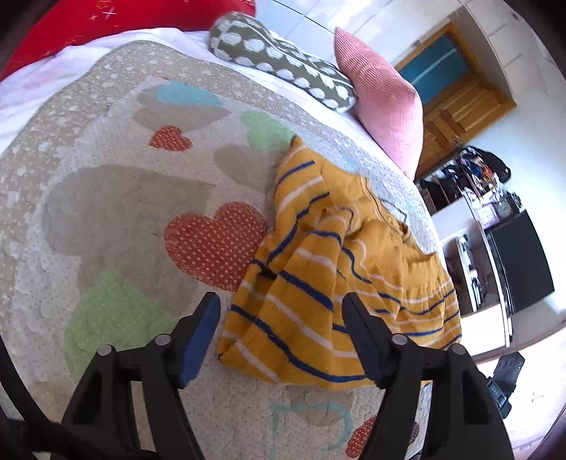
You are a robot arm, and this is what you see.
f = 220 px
I'd like the distance from the camera to the olive spotted cushion at (279, 60).

approximately 356 millimeters

I'd like the distance from the camera to pixel (277, 265).

approximately 168 millimeters

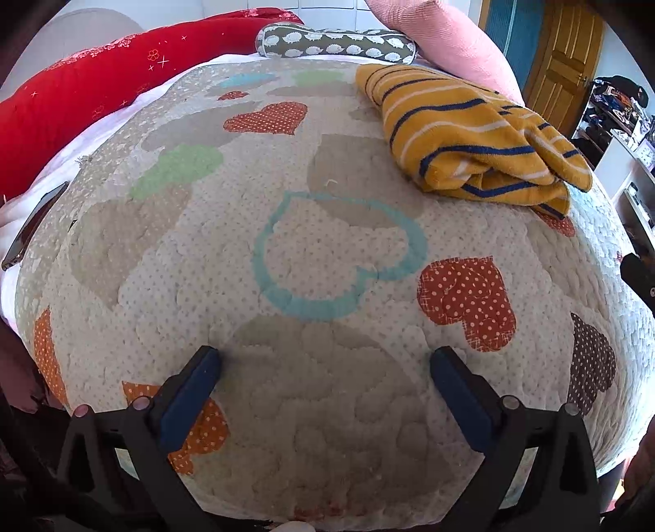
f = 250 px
I'd like the distance from the camera to the heart-patterned quilt at (328, 254).

approximately 127 millimeters

I'd like the distance from the camera to pixel (466, 402).

approximately 69 millimeters

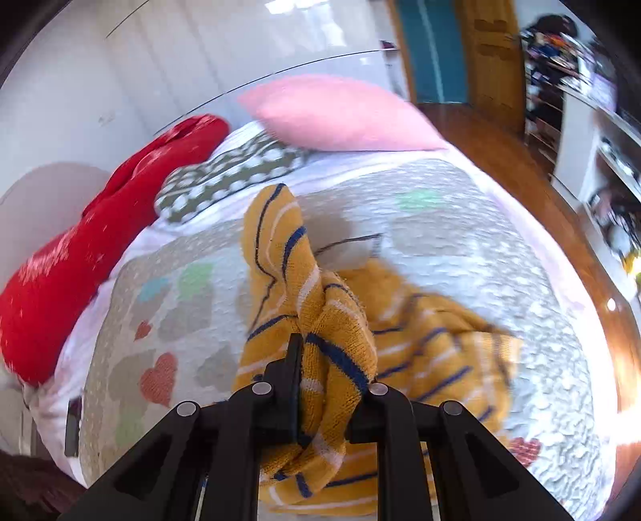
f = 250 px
I'd like the distance from the camera to the green spotted cushion at (236, 168).

approximately 522 millimeters

I'd like the distance from the camera to the pink cushion at (337, 116).

approximately 367 millimeters

